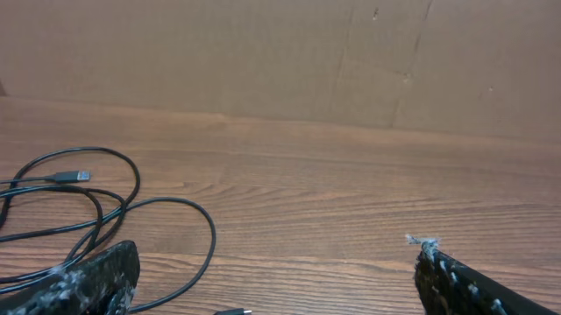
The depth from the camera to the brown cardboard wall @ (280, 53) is 21.9 in.
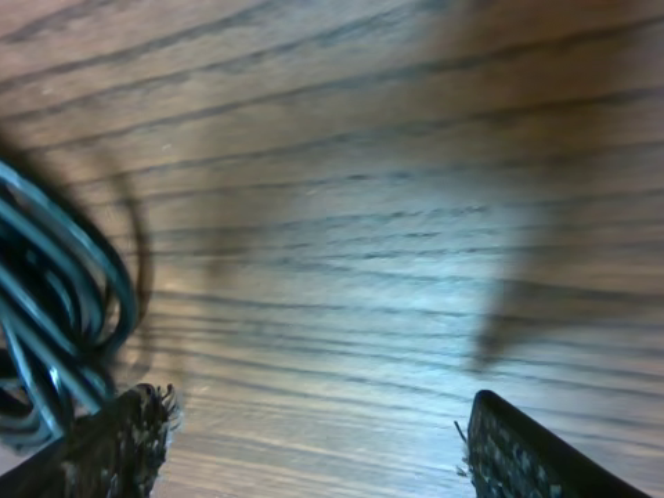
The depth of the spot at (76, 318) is 4.7 in.
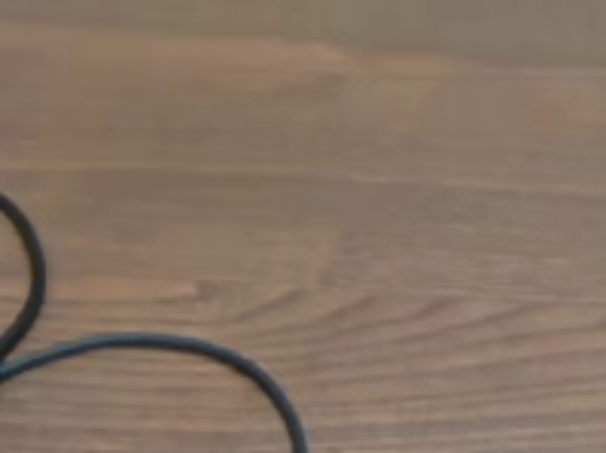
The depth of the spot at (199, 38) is 24.8 in.
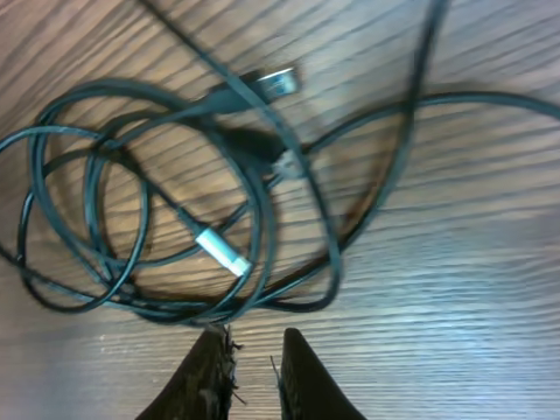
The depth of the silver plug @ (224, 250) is 7.7 in.
